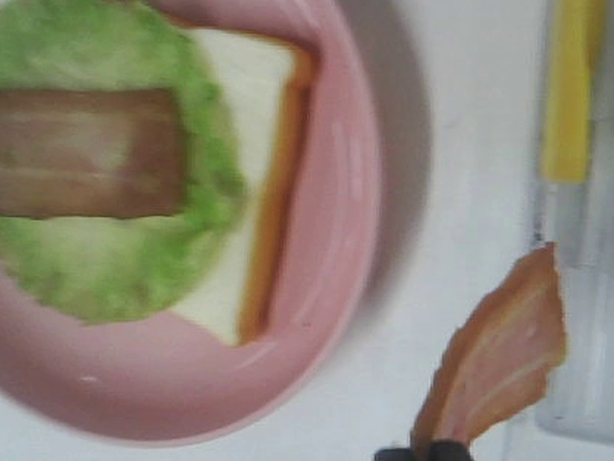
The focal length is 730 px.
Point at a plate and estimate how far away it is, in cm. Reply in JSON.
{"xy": [147, 382], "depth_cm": 28.7}
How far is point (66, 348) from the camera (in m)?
0.29
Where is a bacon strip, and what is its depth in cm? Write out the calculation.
Location: (19, 151)
Opposite edges: (60, 91), (60, 215)
Span in the image = 215 - 91 = 124 px
Real span ~ 4.2 cm
Depth = focal length * real span / span in the image = 730 * 4.2 / 124 = 24.7 cm
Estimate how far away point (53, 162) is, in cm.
25.3
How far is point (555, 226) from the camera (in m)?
0.25
